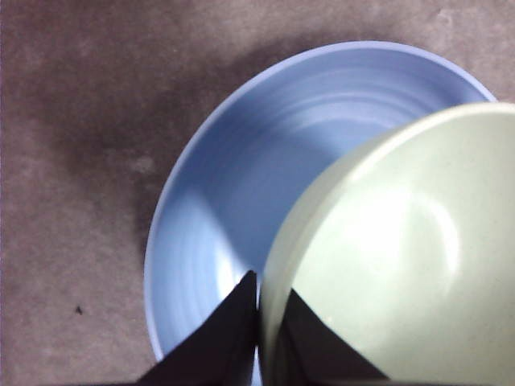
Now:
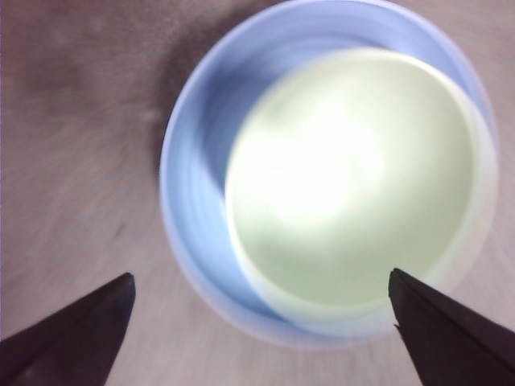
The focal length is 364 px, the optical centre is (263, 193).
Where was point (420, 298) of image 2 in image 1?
on the gripper
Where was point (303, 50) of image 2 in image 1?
[335, 102]
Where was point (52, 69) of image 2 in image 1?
[18, 97]
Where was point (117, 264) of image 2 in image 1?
[72, 352]
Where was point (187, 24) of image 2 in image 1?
[198, 59]
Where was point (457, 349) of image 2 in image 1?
on the gripper
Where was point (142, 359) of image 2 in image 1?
out of view
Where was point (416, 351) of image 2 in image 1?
on the gripper
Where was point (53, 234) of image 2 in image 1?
out of view
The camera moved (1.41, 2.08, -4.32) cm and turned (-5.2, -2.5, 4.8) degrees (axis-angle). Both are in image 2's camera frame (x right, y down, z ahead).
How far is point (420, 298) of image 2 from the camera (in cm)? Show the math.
In image 1: it moves with the camera, so can't triangulate
Depth ≈ 9.9 cm
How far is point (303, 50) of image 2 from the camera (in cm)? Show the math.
In image 1: (335, 102)
Lens distortion: small
Corrected for the turn = (335, 102) rotated by (5.2, 2.5, -4.8) degrees = (344, 58)
Disparity in x = 344 - 303 = 41 px
Pixels from centre = 344 - 263 = 81 px
Depth = (focal length * move right - pixels from centre * move ahead) / disparity = (364 * 1.41 - 81 * (-4.32)) / 41 = (513.24 - (-349.92)) / 41 = 863.16 / 41 = 21.1 cm
